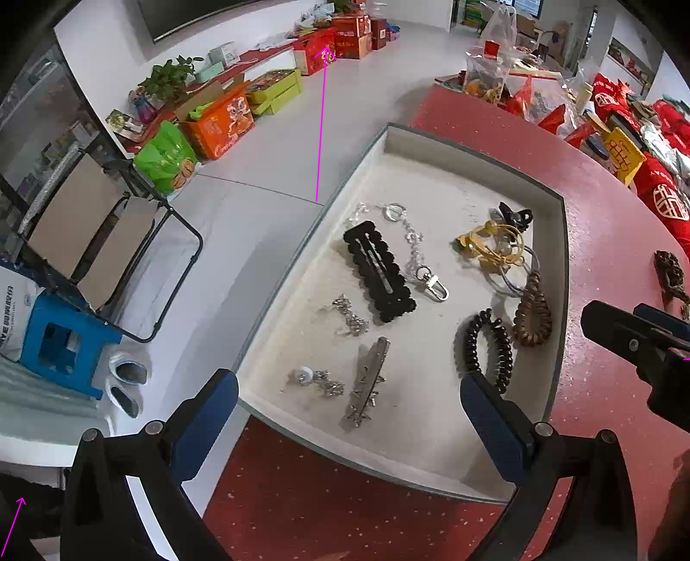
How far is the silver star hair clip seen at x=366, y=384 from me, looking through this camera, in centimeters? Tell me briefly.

About 17.6 centimeters.

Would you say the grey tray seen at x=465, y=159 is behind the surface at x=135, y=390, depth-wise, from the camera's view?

no

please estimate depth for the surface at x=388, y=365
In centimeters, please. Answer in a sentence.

The camera is 18.1 centimeters from the surface at x=388, y=365.

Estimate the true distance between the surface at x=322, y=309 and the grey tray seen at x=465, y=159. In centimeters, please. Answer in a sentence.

It comes to 21.1 centimeters.

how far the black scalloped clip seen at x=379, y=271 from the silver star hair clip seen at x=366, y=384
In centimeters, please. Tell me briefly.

About 8.4 centimeters.

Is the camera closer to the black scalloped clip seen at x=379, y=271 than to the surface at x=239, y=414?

yes

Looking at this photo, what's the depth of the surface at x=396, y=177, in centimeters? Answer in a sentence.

It's about 24.6 centimeters away.

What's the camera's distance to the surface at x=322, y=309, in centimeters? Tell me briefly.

19.8 centimeters from the camera.

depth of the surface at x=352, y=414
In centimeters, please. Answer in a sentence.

I'd say 16.9 centimeters.

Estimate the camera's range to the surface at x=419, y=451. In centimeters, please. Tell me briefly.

Maybe 15.8 centimeters.

